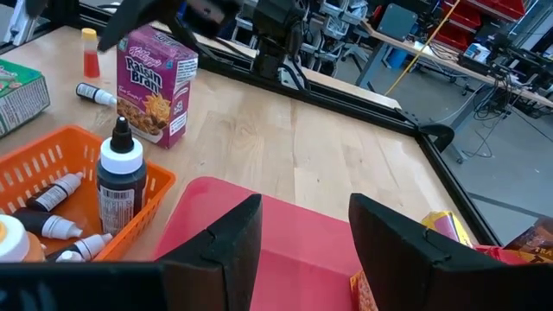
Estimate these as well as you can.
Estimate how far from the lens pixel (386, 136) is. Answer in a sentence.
From where the picture was taken, pixel (386, 136) is about 23.3 in away.
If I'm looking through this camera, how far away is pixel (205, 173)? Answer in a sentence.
Pixel (205, 173) is at a depth of 13.5 in.
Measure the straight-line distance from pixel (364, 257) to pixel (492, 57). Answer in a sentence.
The distance from pixel (364, 257) to pixel (492, 57) is 125.4 in.
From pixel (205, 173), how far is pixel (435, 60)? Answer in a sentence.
From pixel (205, 173) to pixel (435, 60) it is 88.3 in.
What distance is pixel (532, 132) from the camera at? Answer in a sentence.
Pixel (532, 132) lies at roughly 170.6 in from the camera.
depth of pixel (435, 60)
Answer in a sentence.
The distance between the camera and pixel (435, 60) comes out to 80.6 in.
